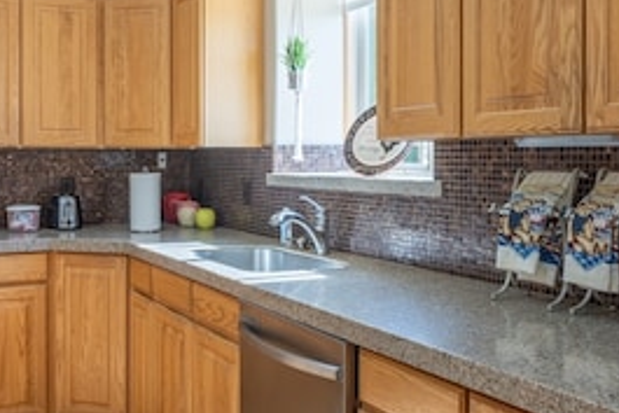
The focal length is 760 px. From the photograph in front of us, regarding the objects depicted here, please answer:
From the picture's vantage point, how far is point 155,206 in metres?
3.95

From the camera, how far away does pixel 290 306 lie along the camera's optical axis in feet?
6.72

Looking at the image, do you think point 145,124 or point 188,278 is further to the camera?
point 145,124

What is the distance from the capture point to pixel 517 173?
211cm

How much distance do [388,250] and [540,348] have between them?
4.08ft

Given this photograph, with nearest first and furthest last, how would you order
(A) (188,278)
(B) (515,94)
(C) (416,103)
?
(B) (515,94) → (C) (416,103) → (A) (188,278)

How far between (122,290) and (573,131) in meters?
2.42

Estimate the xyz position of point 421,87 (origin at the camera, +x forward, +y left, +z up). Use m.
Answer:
(2.03, -0.30, 0.32)

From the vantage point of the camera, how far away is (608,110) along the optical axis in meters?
1.51

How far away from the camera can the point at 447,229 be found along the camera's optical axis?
2.45 metres

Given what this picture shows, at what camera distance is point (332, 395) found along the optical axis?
74.6 inches

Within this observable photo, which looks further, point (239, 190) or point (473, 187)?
point (239, 190)

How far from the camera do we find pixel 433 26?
1.98 meters

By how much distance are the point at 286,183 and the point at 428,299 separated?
1487 mm

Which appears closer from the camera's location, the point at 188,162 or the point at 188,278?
the point at 188,278

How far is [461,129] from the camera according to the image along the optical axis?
74.9 inches

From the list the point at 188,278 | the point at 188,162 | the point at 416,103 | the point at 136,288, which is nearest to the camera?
the point at 416,103

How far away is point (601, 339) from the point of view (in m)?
1.59

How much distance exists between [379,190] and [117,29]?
6.30ft

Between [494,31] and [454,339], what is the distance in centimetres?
72

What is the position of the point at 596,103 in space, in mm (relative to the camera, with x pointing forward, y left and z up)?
(1535, -579, 210)

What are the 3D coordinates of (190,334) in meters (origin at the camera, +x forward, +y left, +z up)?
(2.78, 0.43, -0.46)

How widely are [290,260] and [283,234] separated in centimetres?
22
